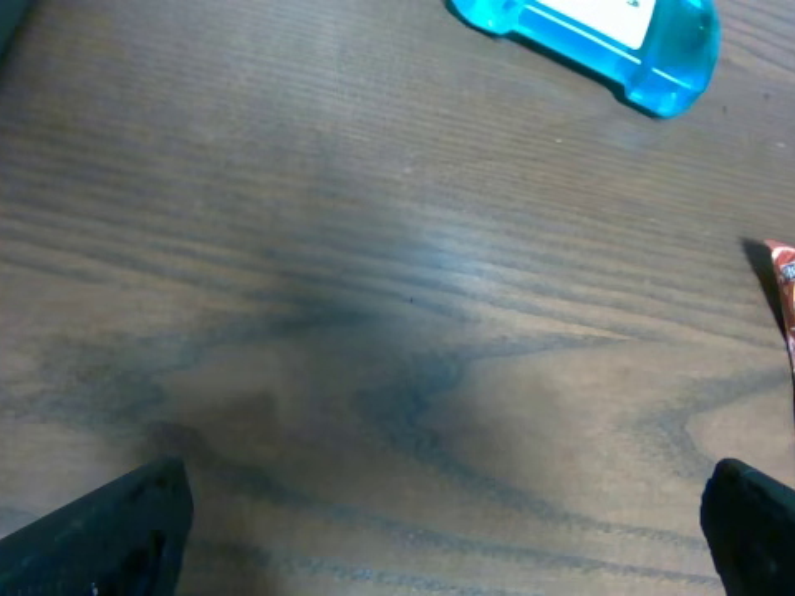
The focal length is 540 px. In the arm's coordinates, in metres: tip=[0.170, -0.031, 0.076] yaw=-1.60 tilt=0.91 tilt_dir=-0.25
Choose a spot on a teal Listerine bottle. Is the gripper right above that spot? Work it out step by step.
Teal Listerine bottle: at (640, 40)
Going straight down, the gripper lands at: (365, 510)
Error right in the image ≈ 0.109 m
Error up in the image ≈ 0.204 m
Image right, in the arm's axes = (cos(yaw), sin(yaw)) = (cos(-1.60), sin(-1.60)) = (-0.029, -1.000)
Image up, in the arm's axes = (-sin(yaw), cos(yaw)) = (1.000, -0.029)
Move = error right × image right + error up × image up = 0.109 × (-0.029, -1.000) + 0.204 × (1.000, -0.029) = (0.201, -0.115) m
Goal = tip + move = (0.170, -0.031) + (0.201, -0.115) = (0.371, -0.146) m
Length of the move = √(0.201² + (-0.115)²) = 0.232 m
Lined up (within 0.02 m)? 0.232 ≥ 0.02, so no
